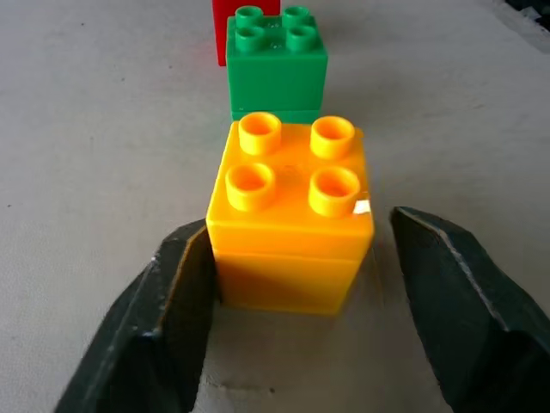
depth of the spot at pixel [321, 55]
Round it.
Estimated at 10 cm.
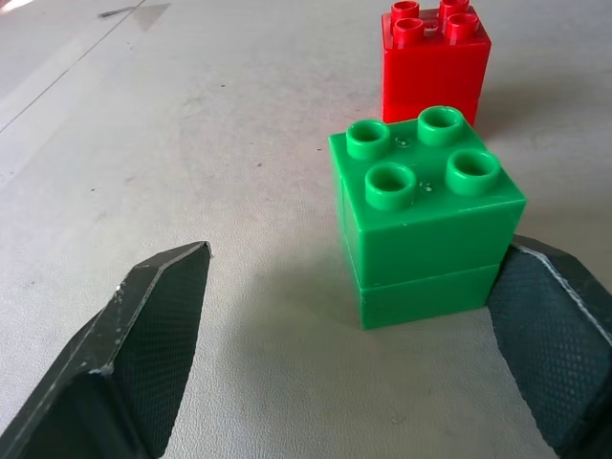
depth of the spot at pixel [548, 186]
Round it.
Estimated at 12 cm.
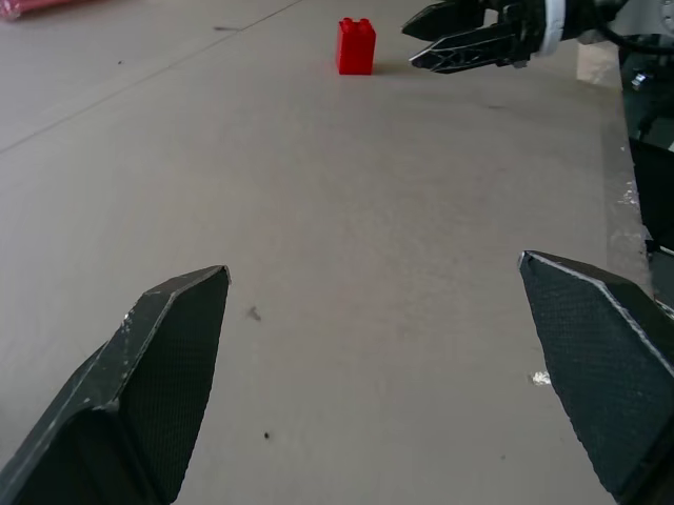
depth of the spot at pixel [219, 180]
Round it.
Estimated at 27 cm.
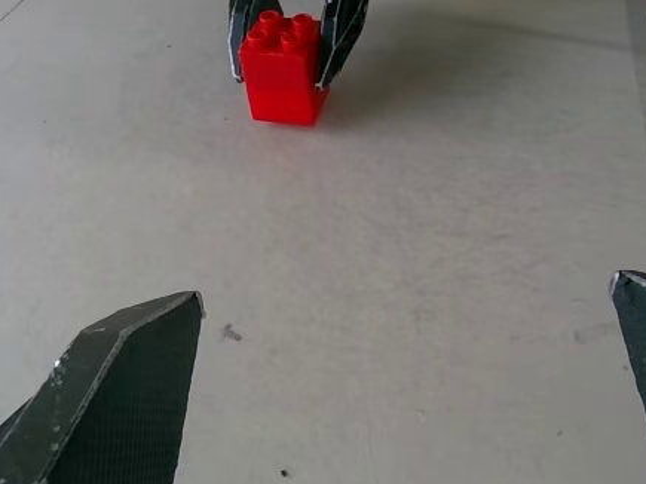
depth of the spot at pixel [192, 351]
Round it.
Estimated at 10 cm.
